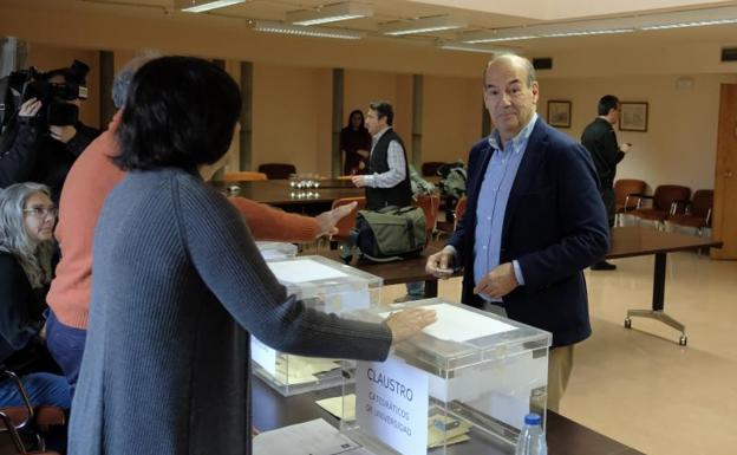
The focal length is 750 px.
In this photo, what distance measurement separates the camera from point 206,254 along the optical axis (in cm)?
125

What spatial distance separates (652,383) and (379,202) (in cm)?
233

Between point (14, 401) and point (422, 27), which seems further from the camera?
point (422, 27)

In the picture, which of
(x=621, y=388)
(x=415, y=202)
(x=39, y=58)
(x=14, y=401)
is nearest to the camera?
(x=14, y=401)

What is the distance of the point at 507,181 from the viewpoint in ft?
7.68

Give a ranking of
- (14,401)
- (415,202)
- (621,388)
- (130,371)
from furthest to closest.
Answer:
(415,202) → (621,388) → (14,401) → (130,371)

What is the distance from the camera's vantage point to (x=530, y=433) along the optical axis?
1.46m

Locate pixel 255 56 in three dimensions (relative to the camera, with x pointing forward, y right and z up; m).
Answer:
(9.45, -1.43, 2.17)

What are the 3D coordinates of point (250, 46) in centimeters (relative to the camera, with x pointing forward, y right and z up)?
(938, -147, 227)

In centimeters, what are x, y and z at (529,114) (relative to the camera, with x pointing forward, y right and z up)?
(233, 50, 35)

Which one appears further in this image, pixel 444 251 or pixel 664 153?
pixel 664 153

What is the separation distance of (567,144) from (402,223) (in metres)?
2.05

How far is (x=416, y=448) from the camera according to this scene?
149cm

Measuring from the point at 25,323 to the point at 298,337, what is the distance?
1.91m

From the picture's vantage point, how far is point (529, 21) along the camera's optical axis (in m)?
7.26

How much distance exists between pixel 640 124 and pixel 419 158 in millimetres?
3420

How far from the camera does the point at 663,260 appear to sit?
565cm

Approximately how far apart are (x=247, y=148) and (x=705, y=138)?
5.99 meters

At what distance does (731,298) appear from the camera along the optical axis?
698 cm

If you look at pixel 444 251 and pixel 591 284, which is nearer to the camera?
pixel 444 251

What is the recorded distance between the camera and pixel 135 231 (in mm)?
1277

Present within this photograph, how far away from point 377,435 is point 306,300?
49cm

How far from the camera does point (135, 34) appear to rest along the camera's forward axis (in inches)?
332
